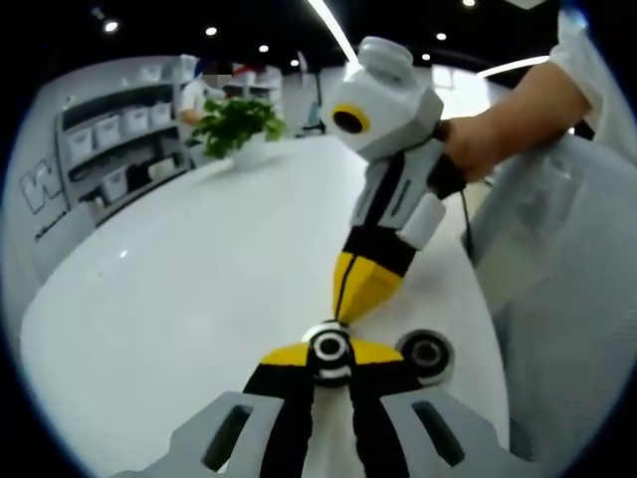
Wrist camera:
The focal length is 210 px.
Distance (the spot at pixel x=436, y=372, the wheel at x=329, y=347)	2.7 inches.
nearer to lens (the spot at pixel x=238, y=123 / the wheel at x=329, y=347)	The wheel at x=329, y=347.
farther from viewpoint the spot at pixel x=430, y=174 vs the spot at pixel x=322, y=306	The spot at pixel x=322, y=306.
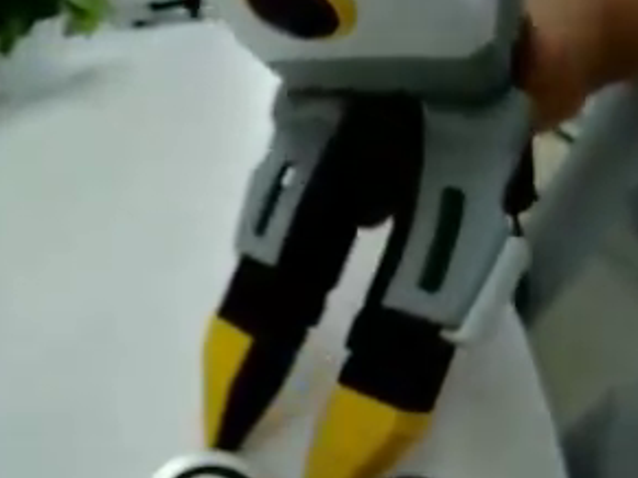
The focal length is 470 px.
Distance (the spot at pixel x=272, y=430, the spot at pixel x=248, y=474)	1.3 inches.
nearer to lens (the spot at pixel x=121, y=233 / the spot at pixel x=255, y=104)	The spot at pixel x=121, y=233.
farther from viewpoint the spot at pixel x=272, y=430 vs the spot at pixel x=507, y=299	The spot at pixel x=272, y=430.
